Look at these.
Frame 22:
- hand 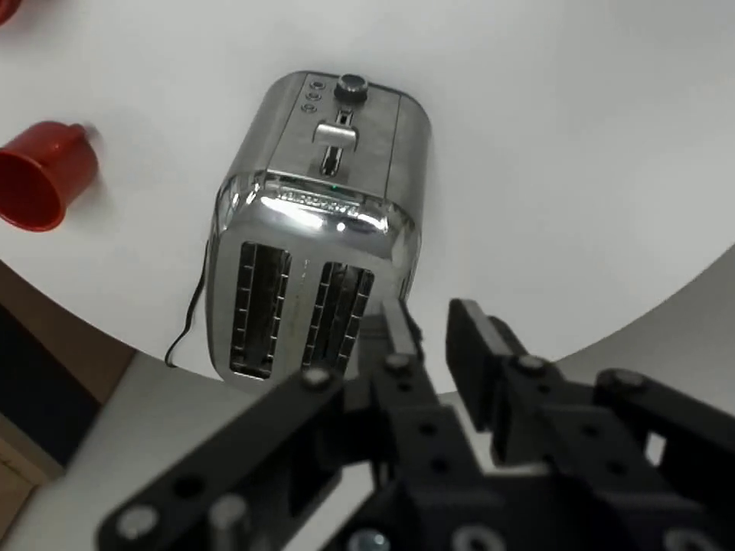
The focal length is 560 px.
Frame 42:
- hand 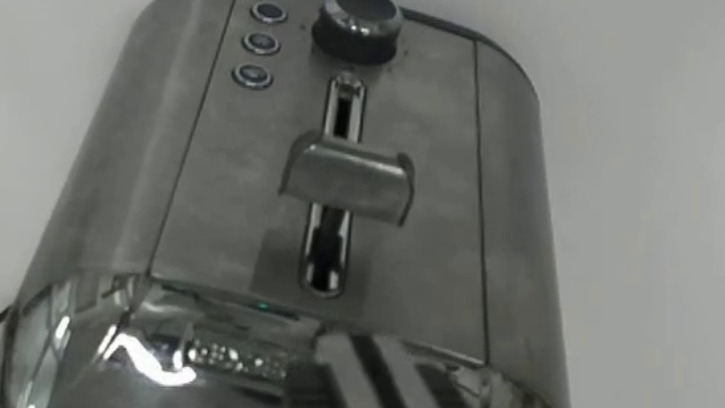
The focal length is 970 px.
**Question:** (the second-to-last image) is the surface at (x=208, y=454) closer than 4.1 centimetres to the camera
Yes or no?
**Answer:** no

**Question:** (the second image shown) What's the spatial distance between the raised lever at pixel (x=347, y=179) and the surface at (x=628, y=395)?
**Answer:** 25.2 centimetres

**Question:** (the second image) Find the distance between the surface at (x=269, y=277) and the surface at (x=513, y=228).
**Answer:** 7.3 centimetres

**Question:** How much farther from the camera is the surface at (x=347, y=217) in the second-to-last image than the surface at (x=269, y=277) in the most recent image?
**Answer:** 13.3 centimetres

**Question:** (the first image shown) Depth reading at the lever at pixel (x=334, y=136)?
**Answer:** 39.2 centimetres

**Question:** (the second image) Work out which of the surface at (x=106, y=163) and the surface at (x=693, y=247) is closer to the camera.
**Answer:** the surface at (x=106, y=163)

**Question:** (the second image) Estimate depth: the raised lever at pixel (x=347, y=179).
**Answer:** 24.1 centimetres

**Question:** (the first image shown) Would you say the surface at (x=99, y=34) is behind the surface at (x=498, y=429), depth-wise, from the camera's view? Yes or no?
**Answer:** yes

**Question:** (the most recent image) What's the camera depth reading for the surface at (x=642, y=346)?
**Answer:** 42.9 centimetres

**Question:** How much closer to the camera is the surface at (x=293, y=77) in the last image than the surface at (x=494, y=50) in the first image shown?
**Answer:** 17.5 centimetres

